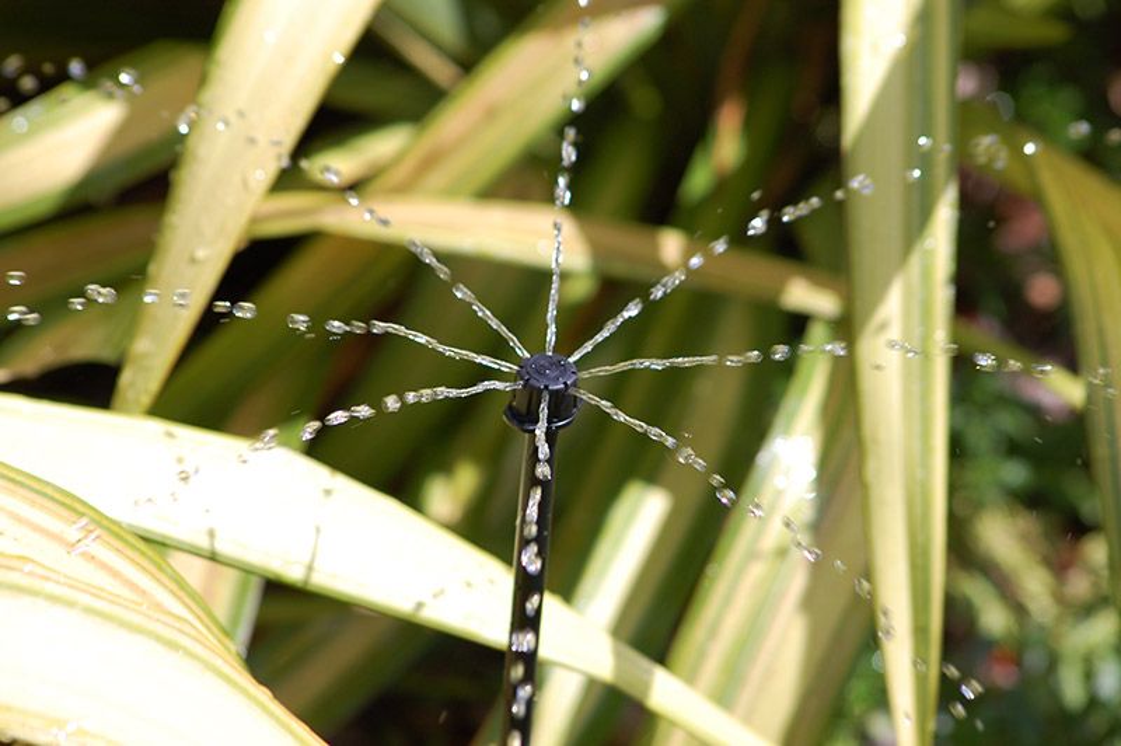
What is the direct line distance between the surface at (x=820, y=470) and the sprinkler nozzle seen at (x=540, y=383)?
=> 10.5 inches
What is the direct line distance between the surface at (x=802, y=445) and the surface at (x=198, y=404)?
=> 9.5 inches
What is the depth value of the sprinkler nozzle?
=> 19.7 inches
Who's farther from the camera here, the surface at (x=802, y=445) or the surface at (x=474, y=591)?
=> The surface at (x=802, y=445)
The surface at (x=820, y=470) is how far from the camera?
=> 29.2 inches
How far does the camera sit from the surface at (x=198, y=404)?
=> 29.2 inches
